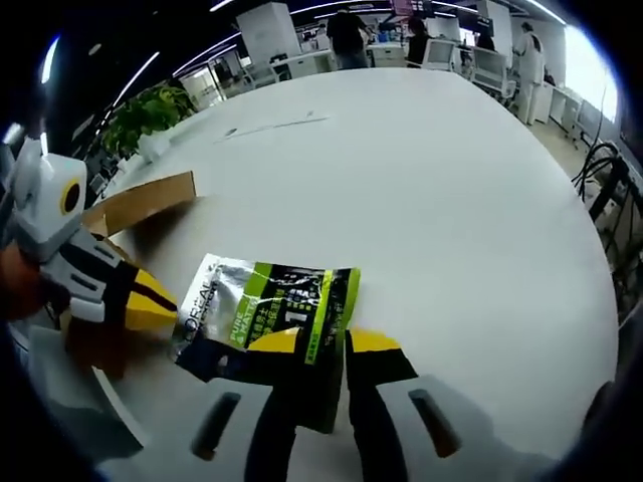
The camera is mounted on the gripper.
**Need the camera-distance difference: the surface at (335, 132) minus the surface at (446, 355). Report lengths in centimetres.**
20.4 cm.

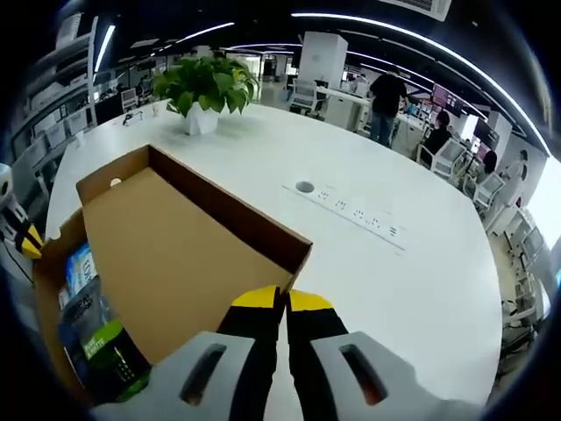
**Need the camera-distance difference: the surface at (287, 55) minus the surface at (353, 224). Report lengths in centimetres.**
395.1 cm.

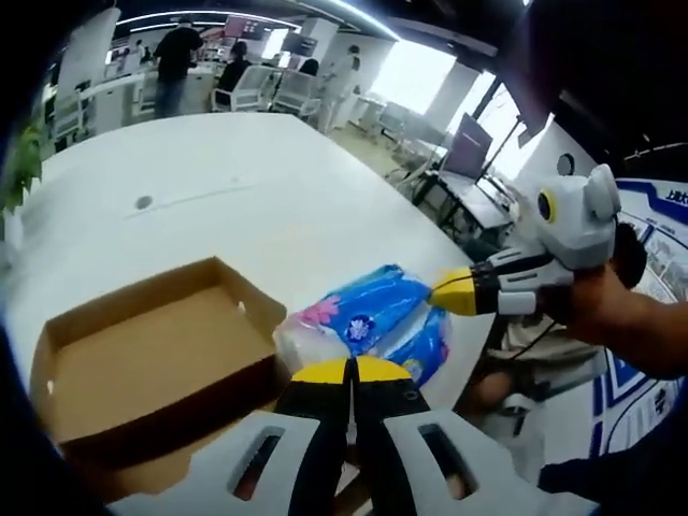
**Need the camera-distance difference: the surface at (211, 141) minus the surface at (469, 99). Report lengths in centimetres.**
-264.8 cm.

